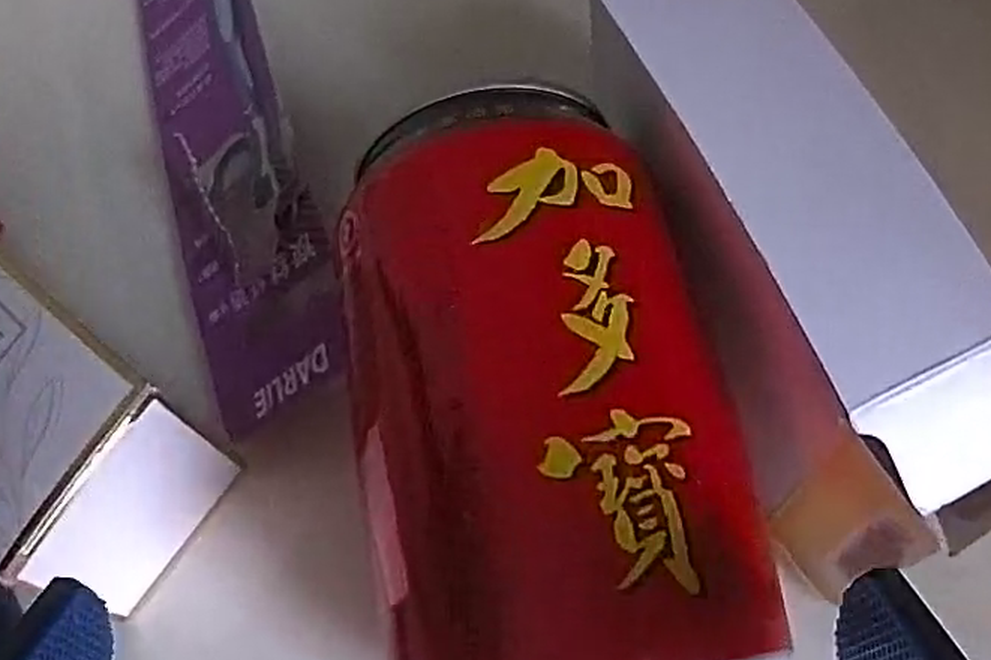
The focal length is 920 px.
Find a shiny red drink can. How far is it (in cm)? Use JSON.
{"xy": [550, 456], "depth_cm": 12.5}
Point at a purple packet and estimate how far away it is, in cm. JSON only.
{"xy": [258, 260], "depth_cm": 20.4}
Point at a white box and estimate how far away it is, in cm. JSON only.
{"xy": [51, 456], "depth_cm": 15.7}
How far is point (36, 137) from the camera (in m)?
0.262
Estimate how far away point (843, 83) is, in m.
0.147
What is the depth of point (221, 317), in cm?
21.0
